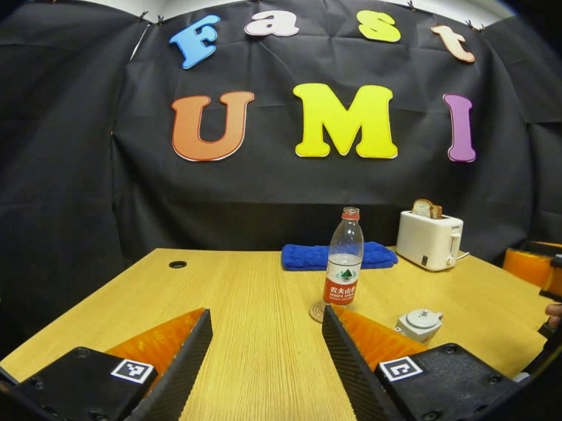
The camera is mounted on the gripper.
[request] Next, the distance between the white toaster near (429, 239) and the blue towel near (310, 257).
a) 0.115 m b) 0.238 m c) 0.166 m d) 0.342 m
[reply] d) 0.342 m
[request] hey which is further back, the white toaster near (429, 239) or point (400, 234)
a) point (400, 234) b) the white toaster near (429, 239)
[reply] a) point (400, 234)
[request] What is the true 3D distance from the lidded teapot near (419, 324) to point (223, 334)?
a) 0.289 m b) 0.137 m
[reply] a) 0.289 m
